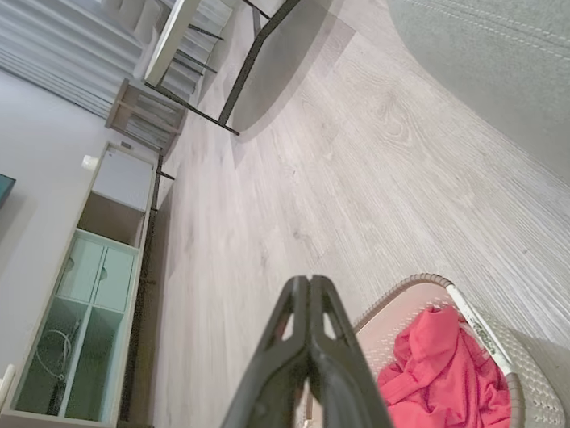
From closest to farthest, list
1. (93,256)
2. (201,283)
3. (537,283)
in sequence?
(537,283), (201,283), (93,256)

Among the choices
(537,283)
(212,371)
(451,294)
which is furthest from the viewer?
(212,371)

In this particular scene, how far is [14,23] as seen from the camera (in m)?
3.59

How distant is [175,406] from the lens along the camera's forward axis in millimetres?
1405

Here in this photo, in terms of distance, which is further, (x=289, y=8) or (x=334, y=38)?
(x=289, y=8)

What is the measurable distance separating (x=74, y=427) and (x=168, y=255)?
962 millimetres

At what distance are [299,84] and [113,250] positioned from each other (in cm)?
126.2

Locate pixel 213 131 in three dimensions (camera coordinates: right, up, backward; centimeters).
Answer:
(-42.3, 49.2, -240.9)

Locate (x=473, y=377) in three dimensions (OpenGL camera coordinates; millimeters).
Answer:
(222, -192, -453)

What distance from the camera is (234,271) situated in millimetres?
1372

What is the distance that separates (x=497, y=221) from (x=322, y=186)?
0.54 m

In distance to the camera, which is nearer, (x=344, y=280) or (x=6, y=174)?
(x=344, y=280)

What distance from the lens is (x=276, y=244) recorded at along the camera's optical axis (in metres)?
1.17

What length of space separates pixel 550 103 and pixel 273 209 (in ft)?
3.46

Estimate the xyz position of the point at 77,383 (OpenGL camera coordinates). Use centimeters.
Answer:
(-87.4, -71.9, -170.7)

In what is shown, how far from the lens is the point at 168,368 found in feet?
5.26

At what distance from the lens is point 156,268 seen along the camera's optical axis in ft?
7.90

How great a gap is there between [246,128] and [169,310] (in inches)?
35.89

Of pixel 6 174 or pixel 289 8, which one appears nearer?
pixel 289 8

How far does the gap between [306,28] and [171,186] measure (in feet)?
5.47

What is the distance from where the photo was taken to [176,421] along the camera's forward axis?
1345 millimetres

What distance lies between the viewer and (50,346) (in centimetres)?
175.8

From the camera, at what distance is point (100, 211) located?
235.4cm
